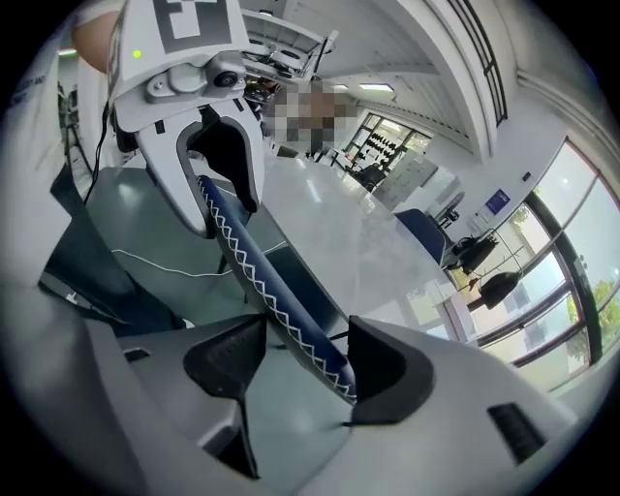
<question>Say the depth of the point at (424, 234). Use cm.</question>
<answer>72.9 cm</answer>
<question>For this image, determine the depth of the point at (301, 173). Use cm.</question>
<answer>48.0 cm</answer>
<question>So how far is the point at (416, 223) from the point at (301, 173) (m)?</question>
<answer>0.727 m</answer>
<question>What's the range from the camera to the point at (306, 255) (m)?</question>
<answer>0.249 m</answer>
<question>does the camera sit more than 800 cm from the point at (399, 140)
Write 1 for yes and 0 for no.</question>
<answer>0</answer>
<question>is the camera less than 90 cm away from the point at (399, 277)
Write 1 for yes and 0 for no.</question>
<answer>1</answer>
